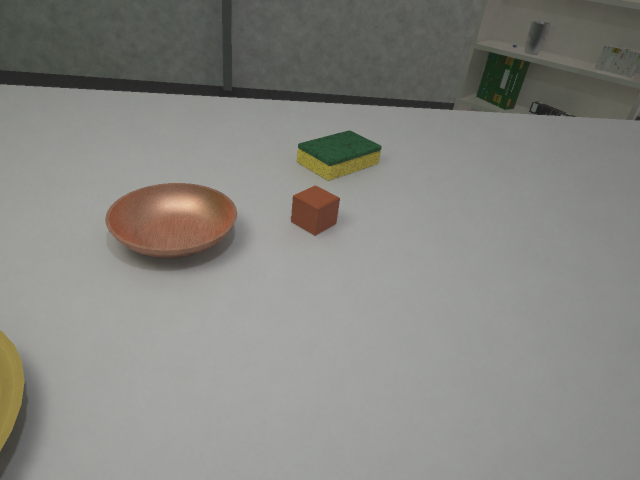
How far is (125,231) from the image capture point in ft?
1.321

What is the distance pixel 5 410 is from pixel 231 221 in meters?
0.218

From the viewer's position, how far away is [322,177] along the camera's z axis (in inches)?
21.61

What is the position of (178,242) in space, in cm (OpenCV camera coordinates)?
(-12.7, 0.2, 40.9)

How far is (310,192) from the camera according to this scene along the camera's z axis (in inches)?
17.68

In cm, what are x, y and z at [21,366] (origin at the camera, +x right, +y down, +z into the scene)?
(-17.5, 7.4, 26.7)

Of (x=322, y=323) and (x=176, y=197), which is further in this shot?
(x=176, y=197)

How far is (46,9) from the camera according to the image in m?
2.844

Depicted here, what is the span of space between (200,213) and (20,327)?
18.0 cm

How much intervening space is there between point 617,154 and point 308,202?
569 millimetres

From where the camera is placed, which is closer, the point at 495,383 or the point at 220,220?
the point at 495,383

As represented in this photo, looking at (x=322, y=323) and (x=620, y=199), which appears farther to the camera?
(x=620, y=199)

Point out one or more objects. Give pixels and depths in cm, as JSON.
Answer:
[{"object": "sponge", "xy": [338, 154], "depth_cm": 54.7}]

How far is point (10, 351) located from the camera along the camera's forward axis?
0.275m

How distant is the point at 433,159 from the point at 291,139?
199 millimetres

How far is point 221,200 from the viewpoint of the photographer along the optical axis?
0.440 metres

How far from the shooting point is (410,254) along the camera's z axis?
43.8 cm

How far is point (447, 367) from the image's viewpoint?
32.8cm
